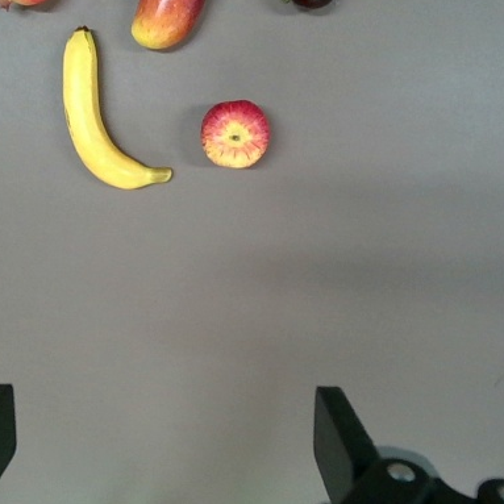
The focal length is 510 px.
Viewed in portrait after an anticlockwise quarter-turn, does the banana at (117, 169) lie toward the bottom or top?
Bottom
If the banana at (117, 169) were pushed directly away from the apple at (234, 125), would it move to the right or left in the image?
Left
